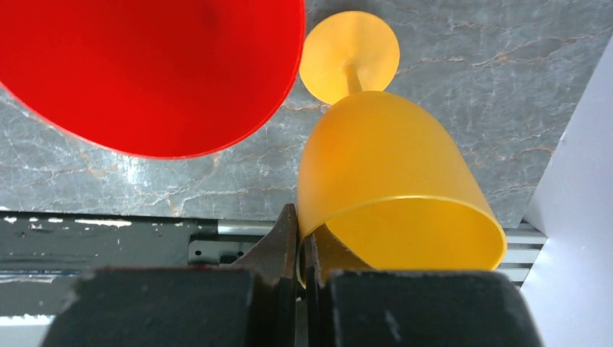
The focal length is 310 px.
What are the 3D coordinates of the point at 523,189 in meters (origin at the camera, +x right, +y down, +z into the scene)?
(0.238, 0.017, 0.337)

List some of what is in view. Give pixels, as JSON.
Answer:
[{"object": "red glass", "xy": [152, 65]}, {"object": "yellow wine glass", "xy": [391, 166]}]

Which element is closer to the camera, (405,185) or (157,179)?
(405,185)

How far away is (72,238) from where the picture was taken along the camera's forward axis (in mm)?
283

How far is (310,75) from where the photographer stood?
23.4cm

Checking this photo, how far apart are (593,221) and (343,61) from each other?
0.318m

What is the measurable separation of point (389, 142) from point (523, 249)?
14.57 inches

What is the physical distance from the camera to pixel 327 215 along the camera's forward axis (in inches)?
4.00

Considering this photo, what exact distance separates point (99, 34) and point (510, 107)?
32.4cm

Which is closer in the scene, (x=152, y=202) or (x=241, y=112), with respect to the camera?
(x=241, y=112)

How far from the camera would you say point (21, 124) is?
0.237 m

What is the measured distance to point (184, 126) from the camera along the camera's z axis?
109mm

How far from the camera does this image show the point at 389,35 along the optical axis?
21.8cm

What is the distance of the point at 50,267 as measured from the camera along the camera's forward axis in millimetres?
292

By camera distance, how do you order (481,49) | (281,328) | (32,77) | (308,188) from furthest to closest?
(481,49) > (308,188) > (32,77) > (281,328)

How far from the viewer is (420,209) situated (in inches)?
5.99

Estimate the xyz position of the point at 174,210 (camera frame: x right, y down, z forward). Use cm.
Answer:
(-12.0, 3.3, 28.6)

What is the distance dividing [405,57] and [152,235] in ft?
0.910
